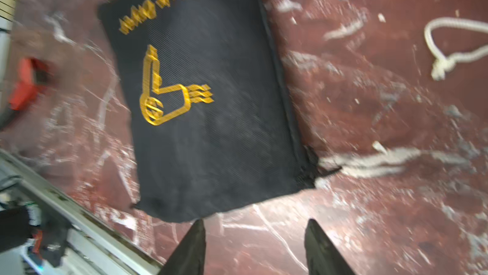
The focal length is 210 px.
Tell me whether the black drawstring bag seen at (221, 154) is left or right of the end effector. Left for the black drawstring bag seen at (221, 154).
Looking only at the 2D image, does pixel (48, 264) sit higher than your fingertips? No.
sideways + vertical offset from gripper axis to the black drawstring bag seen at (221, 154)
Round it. It's 3 cm to the left and 2 cm down in the gripper's frame.
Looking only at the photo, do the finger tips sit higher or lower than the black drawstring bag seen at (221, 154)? The finger tips are lower in the photo.
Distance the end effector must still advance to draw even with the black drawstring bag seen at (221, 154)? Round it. About 8 cm, forward only.
